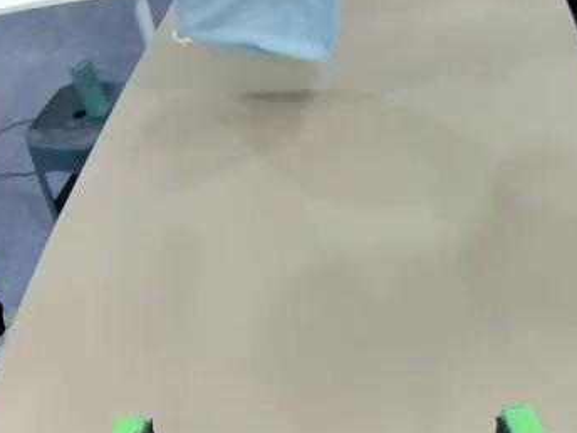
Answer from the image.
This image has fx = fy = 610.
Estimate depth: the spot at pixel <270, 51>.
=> 618 mm
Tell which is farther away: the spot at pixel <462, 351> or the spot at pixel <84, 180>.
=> the spot at pixel <84, 180>
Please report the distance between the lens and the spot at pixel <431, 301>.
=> 509 mm
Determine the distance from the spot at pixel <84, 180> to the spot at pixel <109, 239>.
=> 103 mm
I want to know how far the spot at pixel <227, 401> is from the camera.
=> 470 mm
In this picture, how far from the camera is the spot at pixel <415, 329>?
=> 493 mm
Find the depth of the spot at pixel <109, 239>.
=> 599 mm
